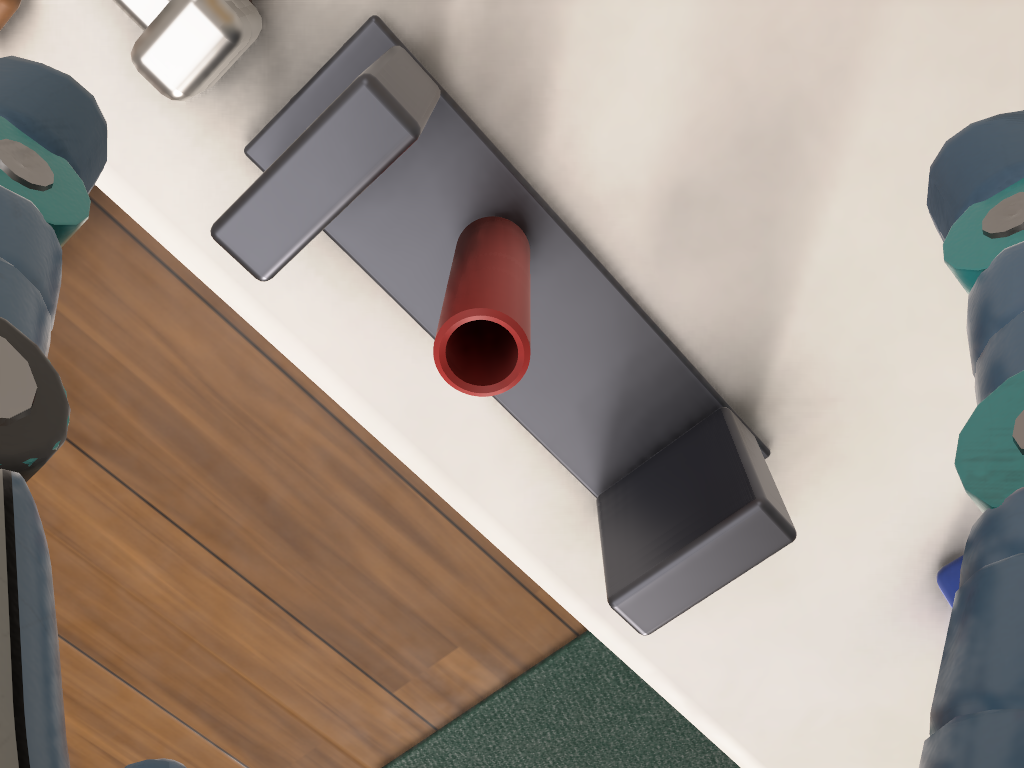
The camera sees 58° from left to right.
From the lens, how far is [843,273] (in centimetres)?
30.5

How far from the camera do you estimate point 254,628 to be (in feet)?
4.299

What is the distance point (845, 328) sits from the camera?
1.028 ft

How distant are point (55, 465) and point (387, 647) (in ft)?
1.676

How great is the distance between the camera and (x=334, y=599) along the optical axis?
1284mm

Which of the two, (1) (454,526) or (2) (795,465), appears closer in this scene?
(2) (795,465)

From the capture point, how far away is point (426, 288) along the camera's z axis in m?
0.305

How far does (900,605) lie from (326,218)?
0.898ft

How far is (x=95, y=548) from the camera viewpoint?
1.252 meters

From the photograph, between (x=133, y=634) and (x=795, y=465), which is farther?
(x=133, y=634)

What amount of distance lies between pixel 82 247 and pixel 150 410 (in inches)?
8.52

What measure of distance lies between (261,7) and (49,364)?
234mm

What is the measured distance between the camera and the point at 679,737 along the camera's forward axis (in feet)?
4.510

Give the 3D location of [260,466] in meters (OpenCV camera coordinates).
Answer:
(-0.324, 0.106, 1.189)

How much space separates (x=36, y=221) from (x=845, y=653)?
0.369 meters

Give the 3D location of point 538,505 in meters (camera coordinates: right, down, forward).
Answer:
(0.010, 0.046, 0.347)

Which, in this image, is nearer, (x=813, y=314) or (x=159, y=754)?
(x=813, y=314)

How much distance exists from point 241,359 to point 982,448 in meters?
1.118

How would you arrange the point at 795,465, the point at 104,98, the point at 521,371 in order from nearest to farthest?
the point at 521,371, the point at 104,98, the point at 795,465

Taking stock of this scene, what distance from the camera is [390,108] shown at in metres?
0.220

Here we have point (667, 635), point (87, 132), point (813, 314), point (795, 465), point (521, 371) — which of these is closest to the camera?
point (87, 132)

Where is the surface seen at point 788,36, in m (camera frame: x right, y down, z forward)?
(0.082, -0.103, 0.272)

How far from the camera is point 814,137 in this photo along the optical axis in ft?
0.935
